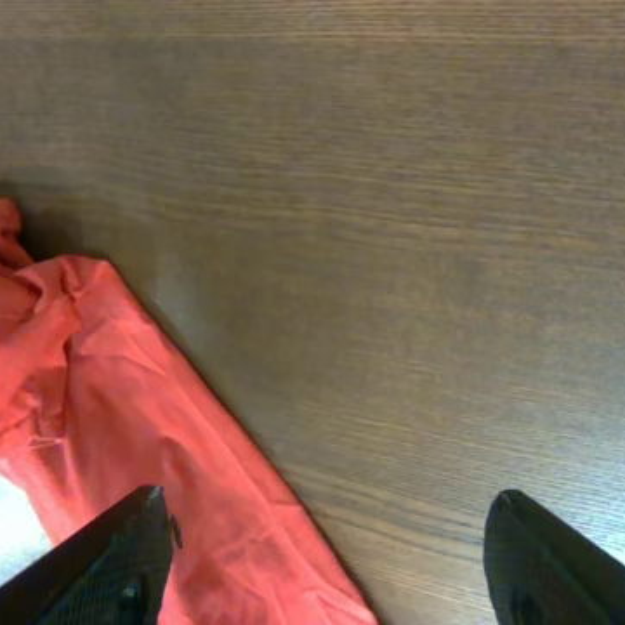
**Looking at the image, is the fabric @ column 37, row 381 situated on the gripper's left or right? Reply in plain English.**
The side of the gripper that the fabric @ column 37, row 381 is on is the left.

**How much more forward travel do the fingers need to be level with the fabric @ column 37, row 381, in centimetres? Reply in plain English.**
Counting only the direction the gripper points, the fabric @ column 37, row 381 is ahead of the jaw tips by 21.6 centimetres.

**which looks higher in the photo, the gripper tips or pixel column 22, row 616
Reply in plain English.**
In the photo, the gripper tips appear higher than pixel column 22, row 616.

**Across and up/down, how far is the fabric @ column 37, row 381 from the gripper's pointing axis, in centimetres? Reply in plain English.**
Aligning the claw with the fabric @ column 37, row 381 in gripper coordinates takes 17.5 centimetres to the left and 10.7 centimetres down.

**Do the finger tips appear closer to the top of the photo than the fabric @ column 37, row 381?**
No.

